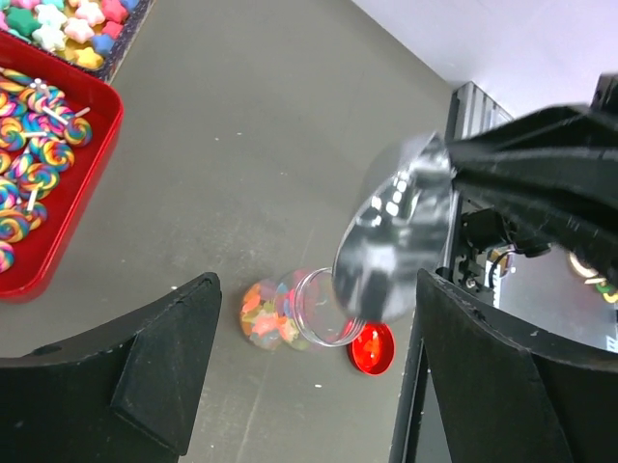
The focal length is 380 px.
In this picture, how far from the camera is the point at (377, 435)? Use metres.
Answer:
about 0.436 m
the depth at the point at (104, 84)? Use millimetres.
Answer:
about 312 mm
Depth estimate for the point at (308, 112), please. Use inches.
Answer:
about 19.5 in
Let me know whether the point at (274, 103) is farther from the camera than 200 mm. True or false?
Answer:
true
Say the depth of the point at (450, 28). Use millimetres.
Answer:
about 629 mm
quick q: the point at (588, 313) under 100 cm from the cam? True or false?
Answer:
true
